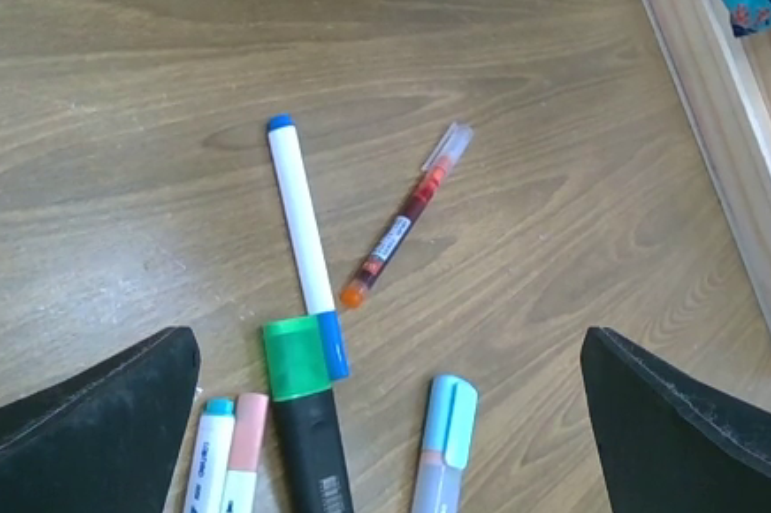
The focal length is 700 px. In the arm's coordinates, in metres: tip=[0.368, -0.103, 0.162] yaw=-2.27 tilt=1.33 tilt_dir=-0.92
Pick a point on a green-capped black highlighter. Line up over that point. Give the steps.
Green-capped black highlighter: at (308, 441)
Going straight down, the gripper lands at: (135, 418)
Error right in the image: about 0.066 m
Error up in the image: about -0.004 m
Image right, in the arm's axes = (cos(yaw), sin(yaw)) = (cos(-2.27), sin(-2.27)) = (-0.644, -0.765)
Image up, in the arm's axes = (-sin(yaw), cos(yaw)) = (0.765, -0.644)
Move = error right * image right + error up * image up = 0.066 * (-0.644, -0.765) + (-0.004) * (0.765, -0.644) = (-0.046, -0.048) m
New position = tip + move = (0.368, -0.103) + (-0.046, -0.048) = (0.322, -0.151) m
Distance to move = sqrt((-0.046)^2 + (-0.048)^2) = 0.066 m
Lined up before moving (within 0.02 m)? 0.066 >= 0.02, so no
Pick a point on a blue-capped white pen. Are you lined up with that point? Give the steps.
Blue-capped white pen: at (301, 229)
Going straight down, the gripper lands at: (135, 418)
Error right in the image: about 0.059 m
Error up in the image: about 0.089 m
Image right, in the arm's axes = (cos(yaw), sin(yaw)) = (cos(-2.27), sin(-2.27)) = (-0.644, -0.765)
Image up, in the arm's axes = (-sin(yaw), cos(yaw)) = (0.765, -0.644)
Move = error right * image right + error up * image up = 0.059 * (-0.644, -0.765) + 0.089 * (0.765, -0.644) = (0.030, -0.102) m
New position = tip + move = (0.368, -0.103) + (0.030, -0.102) = (0.398, -0.205) m
Distance to move = sqrt(0.030^2 + (-0.102)^2) = 0.106 m
Lined up (within 0.02 m)? 0.106 >= 0.02, so no
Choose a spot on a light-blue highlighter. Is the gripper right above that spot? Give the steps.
Light-blue highlighter: at (437, 505)
Going straight down, the gripper lands at: (135, 418)
Error right in the image: about 0.142 m
Error up in the image: about -0.027 m
Image right, in the arm's axes = (cos(yaw), sin(yaw)) = (cos(-2.27), sin(-2.27)) = (-0.644, -0.765)
Image up, in the arm's axes = (-sin(yaw), cos(yaw)) = (0.765, -0.644)
Move = error right * image right + error up * image up = 0.142 * (-0.644, -0.765) + (-0.027) * (0.765, -0.644) = (-0.112, -0.091) m
New position = tip + move = (0.368, -0.103) + (-0.112, -0.091) = (0.256, -0.194) m
Distance to move = sqrt((-0.112)^2 + (-0.091)^2) = 0.144 m
Lined up (within 0.02 m)? 0.144 >= 0.02, so no
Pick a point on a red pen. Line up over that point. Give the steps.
Red pen: at (405, 214)
Going straight down, the gripper lands at: (135, 418)
Error right in the image: about 0.121 m
Error up in the image: about 0.114 m
Image right, in the arm's axes = (cos(yaw), sin(yaw)) = (cos(-2.27), sin(-2.27)) = (-0.644, -0.765)
Image up, in the arm's axes = (-sin(yaw), cos(yaw)) = (0.765, -0.644)
Move = error right * image right + error up * image up = 0.121 * (-0.644, -0.765) + 0.114 * (0.765, -0.644) = (0.009, -0.166) m
New position = tip + move = (0.368, -0.103) + (0.009, -0.166) = (0.377, -0.269) m
Distance to move = sqrt(0.009^2 + (-0.166)^2) = 0.166 m
Lined up before moving (within 0.02 m)? 0.166 >= 0.02, so no
